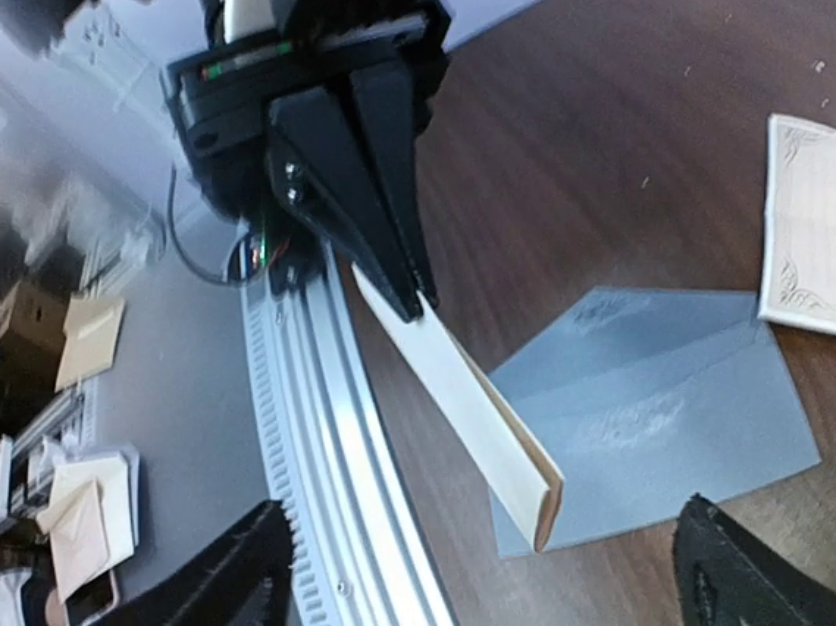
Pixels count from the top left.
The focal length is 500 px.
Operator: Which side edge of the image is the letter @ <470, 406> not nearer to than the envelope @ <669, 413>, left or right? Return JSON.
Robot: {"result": "right"}
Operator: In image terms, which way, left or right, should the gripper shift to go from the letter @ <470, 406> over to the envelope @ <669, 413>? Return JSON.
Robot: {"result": "right"}
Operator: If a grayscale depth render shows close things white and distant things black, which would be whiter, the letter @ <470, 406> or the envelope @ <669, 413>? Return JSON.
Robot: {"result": "the letter"}
